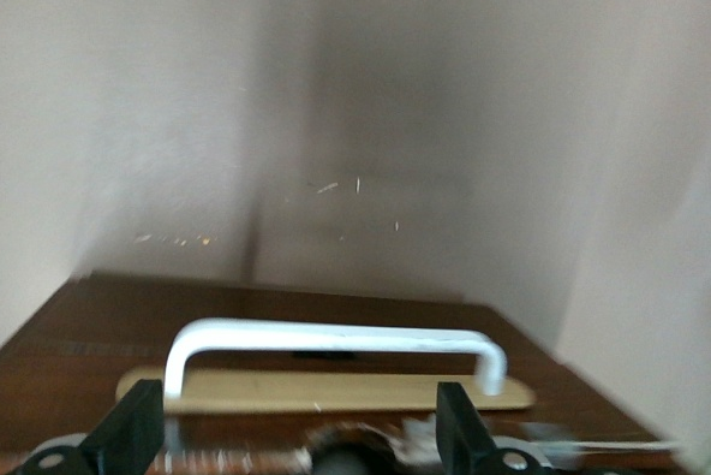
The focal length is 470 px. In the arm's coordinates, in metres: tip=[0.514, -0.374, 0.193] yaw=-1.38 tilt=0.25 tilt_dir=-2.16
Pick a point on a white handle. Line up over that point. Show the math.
White handle: at (333, 346)
Where the gripper would land: (287, 322)
Offset right in the picture ~ 0.021 m
Offset up in the picture ~ -0.013 m
Picture right, in the arm's axes = (cos(yaw), sin(yaw)) = (cos(-1.38), sin(-1.38)) = (0.190, -0.982)
Picture up, in the arm's axes = (-sin(yaw), cos(yaw)) = (0.982, 0.190)
Move = offset right * picture right + offset up * picture up = 0.021 * (0.190, -0.982) + (-0.013) * (0.982, 0.190) = (-0.009, -0.023) m
Goal = tip + move = (0.514, -0.374) + (-0.009, -0.023) = (0.505, -0.397) m
Length of the move = sqrt((-0.009)**2 + (-0.023)**2) = 0.025 m
Already lined up (within 0.02 m)? 0.025 >= 0.02, so no
